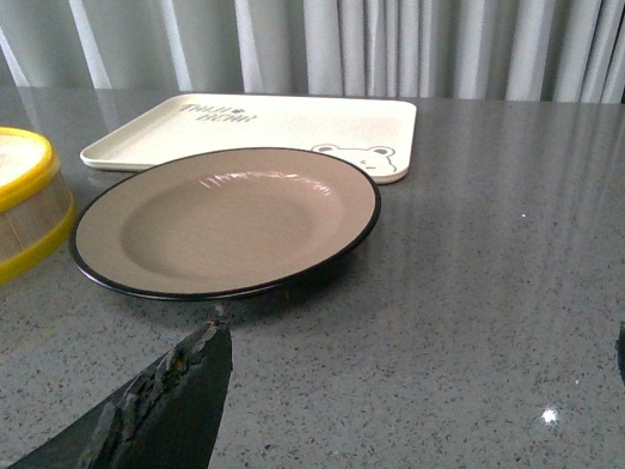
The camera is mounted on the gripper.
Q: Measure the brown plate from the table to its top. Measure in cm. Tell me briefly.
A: It stands 4.8 centimetres high.
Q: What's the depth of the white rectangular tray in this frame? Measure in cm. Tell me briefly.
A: 62.7 centimetres from the camera.
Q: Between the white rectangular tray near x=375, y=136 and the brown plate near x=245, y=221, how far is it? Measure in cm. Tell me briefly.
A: The distance is about 27.9 centimetres.
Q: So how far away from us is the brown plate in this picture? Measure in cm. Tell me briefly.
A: It's about 39.6 centimetres away.
